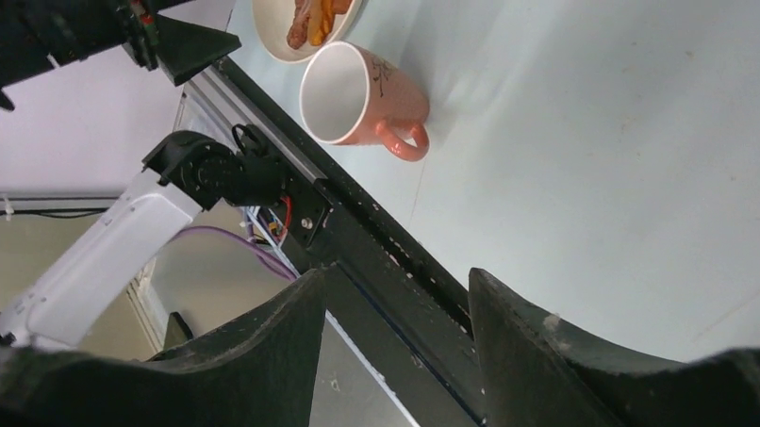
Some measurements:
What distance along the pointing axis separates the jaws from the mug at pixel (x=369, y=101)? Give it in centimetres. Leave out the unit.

18.8

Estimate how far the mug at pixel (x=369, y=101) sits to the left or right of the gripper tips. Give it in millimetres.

22 left

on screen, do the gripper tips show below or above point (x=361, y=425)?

above

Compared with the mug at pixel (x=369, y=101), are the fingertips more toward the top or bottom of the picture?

bottom

